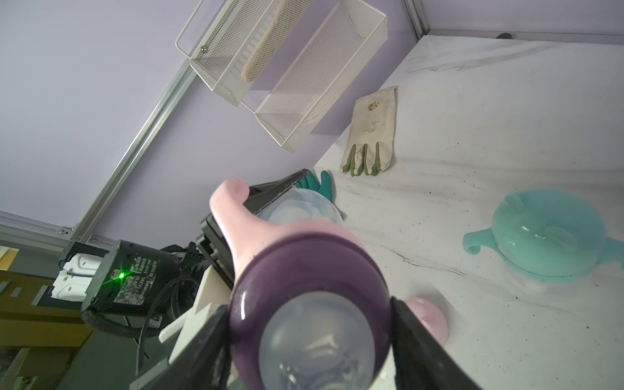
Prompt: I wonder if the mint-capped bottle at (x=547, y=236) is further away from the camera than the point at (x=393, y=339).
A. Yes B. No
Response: A. Yes

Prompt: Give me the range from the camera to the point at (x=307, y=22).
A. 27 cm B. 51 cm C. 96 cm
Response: B. 51 cm

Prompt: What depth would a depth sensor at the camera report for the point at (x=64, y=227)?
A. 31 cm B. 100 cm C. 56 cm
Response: C. 56 cm

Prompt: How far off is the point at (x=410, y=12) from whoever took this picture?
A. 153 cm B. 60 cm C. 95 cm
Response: B. 60 cm

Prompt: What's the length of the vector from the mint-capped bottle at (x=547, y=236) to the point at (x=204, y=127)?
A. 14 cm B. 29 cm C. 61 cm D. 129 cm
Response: C. 61 cm

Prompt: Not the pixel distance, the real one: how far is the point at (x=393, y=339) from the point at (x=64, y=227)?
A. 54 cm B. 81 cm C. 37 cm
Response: B. 81 cm

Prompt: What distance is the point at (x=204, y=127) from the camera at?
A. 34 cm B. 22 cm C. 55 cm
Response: C. 55 cm

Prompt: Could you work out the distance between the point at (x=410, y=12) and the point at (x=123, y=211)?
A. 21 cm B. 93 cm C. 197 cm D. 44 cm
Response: B. 93 cm

